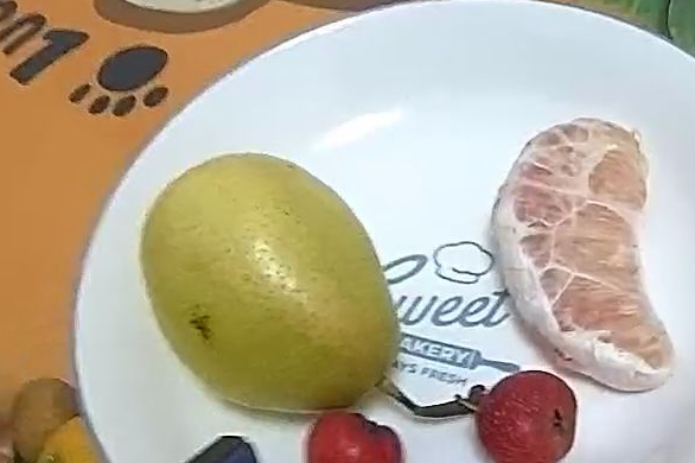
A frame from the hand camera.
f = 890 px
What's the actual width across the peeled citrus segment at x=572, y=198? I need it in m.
0.040 meters
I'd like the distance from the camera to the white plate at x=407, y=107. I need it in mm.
298 millimeters
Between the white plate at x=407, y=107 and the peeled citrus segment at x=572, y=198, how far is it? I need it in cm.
7.4 centimeters
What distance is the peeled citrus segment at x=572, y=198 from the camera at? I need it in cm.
25.6 centimeters
